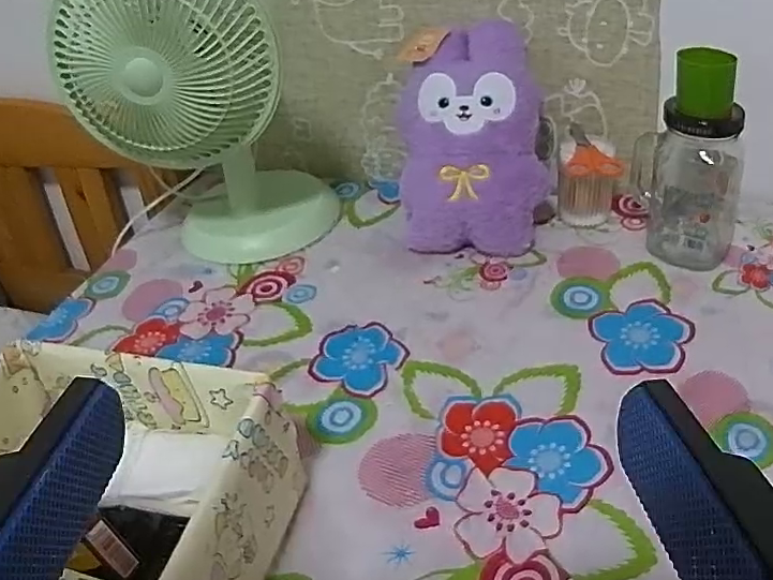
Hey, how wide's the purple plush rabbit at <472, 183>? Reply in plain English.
From the image, the width of the purple plush rabbit at <472, 183> is estimated at 11.9 cm.

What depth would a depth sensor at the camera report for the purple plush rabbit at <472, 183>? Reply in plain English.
In this image, the depth of the purple plush rabbit at <472, 183> is roughly 58.1 cm.

